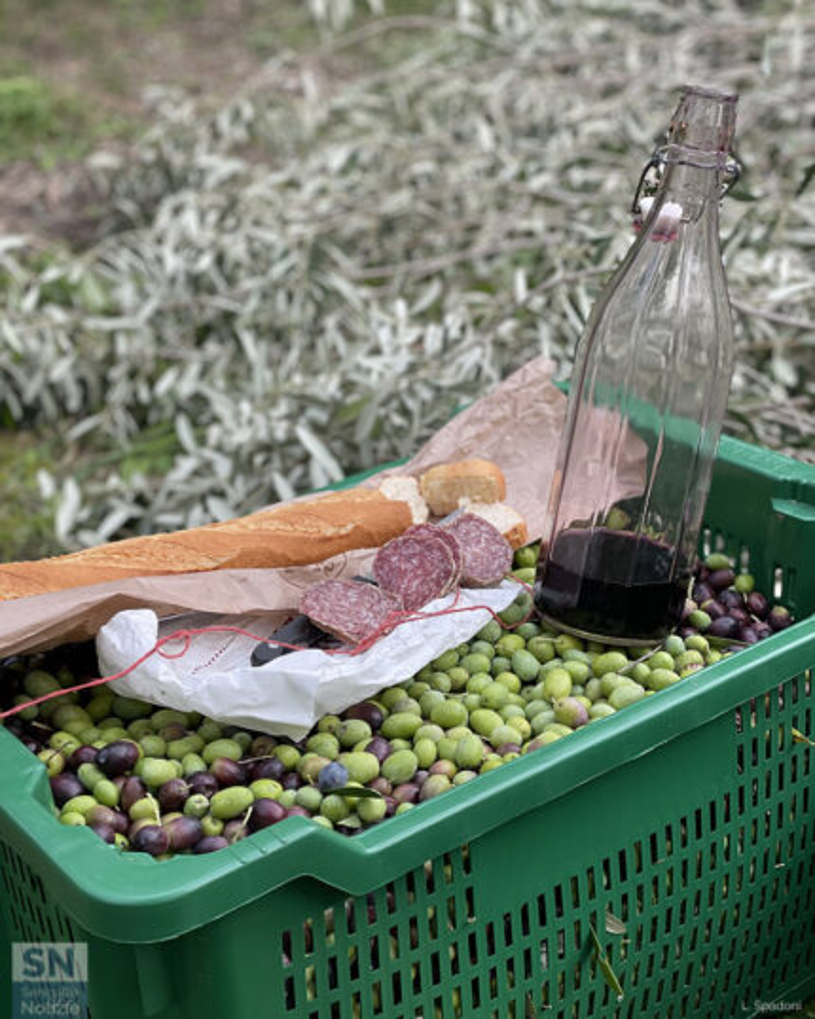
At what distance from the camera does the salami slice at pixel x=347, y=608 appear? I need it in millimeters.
Approximately 1077 mm.

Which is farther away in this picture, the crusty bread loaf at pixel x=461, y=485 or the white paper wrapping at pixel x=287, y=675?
The crusty bread loaf.

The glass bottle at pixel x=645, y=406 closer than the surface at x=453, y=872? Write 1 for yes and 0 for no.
0

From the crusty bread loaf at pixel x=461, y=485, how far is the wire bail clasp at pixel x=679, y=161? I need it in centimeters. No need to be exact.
Approximately 27 cm.

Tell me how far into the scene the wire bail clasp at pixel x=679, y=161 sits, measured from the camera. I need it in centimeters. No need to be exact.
Approximately 103 cm.

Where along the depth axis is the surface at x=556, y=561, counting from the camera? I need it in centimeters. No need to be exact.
Approximately 112 cm.

